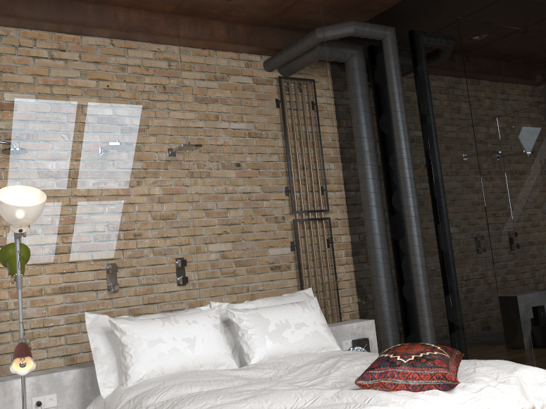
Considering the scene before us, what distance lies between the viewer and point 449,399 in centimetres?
264

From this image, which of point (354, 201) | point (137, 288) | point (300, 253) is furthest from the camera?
point (354, 201)

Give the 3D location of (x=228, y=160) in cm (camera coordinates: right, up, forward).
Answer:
(-34, 34, 476)

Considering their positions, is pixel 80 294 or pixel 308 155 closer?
pixel 80 294

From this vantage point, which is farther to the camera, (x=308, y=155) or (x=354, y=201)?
(x=354, y=201)

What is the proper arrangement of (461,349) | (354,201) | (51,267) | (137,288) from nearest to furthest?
(51,267) → (137,288) → (461,349) → (354,201)

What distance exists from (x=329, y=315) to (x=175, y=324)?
1662mm

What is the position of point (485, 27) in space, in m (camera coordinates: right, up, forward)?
(1.74, 1.45, 5.11)

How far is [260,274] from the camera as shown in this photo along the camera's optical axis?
4775mm

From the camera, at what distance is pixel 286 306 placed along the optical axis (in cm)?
428

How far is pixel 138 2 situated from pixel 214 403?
299 cm

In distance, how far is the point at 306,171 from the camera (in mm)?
5141

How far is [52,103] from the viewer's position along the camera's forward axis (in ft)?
13.5

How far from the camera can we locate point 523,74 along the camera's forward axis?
483cm

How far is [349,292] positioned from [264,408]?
255cm

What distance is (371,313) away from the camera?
6.40 metres

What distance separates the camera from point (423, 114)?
5.70 m

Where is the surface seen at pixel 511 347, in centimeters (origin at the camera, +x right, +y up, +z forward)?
(188, -113, 502)

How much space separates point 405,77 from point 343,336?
2.54 metres

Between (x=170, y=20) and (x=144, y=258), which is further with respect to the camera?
(x=170, y=20)

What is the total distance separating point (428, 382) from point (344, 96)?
14.3 feet

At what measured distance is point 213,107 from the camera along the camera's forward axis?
4757 mm

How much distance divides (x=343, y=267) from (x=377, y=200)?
1.06m
